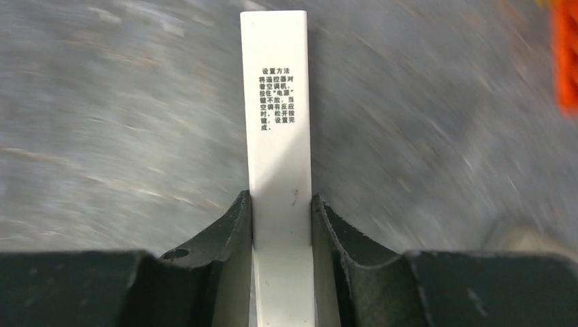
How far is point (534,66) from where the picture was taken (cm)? 15.8 cm.
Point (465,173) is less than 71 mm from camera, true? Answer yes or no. No.
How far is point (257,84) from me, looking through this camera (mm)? 129 mm.
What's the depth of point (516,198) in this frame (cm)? 16.8 cm.
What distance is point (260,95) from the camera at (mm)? 129 mm.
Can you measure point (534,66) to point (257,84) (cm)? 15.0 cm.
